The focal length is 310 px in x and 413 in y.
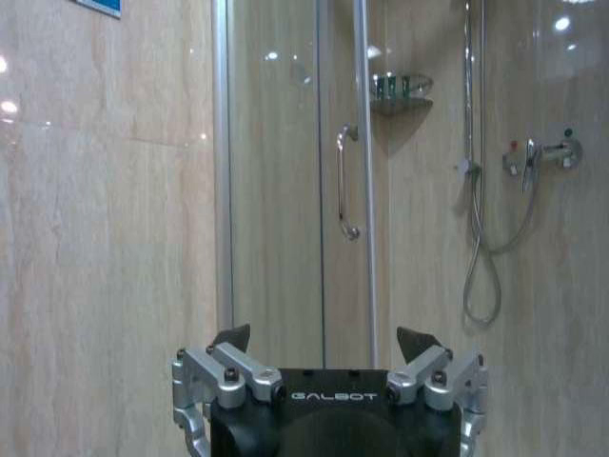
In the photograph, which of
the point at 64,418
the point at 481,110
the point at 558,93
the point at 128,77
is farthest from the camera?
the point at 481,110

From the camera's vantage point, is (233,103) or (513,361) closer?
(233,103)

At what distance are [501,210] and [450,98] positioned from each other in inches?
15.32

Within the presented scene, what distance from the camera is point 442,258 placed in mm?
1259

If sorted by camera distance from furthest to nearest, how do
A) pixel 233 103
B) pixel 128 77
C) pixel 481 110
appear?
1. pixel 481 110
2. pixel 233 103
3. pixel 128 77

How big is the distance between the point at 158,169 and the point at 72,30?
10.65 inches

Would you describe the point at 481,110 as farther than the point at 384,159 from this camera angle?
No

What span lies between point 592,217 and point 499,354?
438 millimetres

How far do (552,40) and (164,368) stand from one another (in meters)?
1.390

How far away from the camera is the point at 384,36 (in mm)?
1444

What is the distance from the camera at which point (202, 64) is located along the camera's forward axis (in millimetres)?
861

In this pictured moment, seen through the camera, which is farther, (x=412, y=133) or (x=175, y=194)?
(x=412, y=133)

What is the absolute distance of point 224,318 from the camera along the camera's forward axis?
2.847 feet

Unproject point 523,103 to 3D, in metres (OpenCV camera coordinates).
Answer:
(0.742, -0.334, 1.069)

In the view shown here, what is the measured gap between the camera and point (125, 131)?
2.406 feet

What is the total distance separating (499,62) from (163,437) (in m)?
1.400

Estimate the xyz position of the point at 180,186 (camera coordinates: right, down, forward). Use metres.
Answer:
(-0.337, -0.091, 0.815)

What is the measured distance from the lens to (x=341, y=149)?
0.562m

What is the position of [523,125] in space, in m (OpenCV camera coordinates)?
(0.743, -0.277, 1.069)

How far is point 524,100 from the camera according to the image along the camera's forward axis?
1067mm

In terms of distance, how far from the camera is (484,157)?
115.5 centimetres

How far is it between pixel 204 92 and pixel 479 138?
978 mm

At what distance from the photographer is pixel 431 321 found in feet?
4.212
